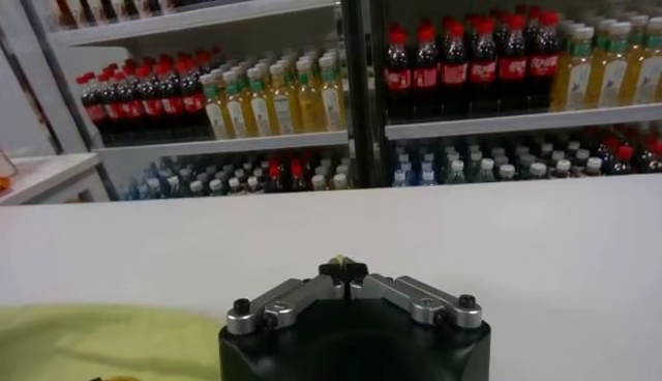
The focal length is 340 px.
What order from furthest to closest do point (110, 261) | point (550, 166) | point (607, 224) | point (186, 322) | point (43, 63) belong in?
point (43, 63)
point (550, 166)
point (110, 261)
point (607, 224)
point (186, 322)

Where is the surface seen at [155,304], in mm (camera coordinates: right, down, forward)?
(-181, 112, 346)

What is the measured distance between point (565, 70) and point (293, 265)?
862 millimetres

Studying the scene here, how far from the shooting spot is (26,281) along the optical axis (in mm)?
412

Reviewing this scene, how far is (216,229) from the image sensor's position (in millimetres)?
458

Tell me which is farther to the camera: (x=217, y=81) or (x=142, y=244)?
(x=217, y=81)

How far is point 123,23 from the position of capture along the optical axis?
0.949 metres

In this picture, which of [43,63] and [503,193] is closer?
[503,193]

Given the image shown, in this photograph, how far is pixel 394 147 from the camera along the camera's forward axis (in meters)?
1.140

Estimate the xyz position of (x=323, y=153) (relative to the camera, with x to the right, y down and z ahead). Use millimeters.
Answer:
(-40, -144, 1214)

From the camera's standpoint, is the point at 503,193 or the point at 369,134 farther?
the point at 369,134

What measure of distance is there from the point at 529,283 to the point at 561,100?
0.764 meters

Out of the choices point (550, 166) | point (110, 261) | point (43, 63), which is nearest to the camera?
point (110, 261)

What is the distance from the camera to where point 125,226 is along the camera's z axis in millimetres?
497

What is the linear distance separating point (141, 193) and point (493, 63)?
118.4 cm

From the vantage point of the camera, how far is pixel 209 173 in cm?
125.3

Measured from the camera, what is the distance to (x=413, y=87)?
91.6cm

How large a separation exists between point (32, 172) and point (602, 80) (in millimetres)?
1392

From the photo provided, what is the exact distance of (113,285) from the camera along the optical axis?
15.09 inches

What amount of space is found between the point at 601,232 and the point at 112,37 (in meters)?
1.221

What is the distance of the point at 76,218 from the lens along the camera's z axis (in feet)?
1.773

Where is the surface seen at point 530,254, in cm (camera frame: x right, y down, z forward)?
(19.5, 5.9, 34.0)

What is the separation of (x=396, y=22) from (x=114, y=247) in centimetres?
102.0
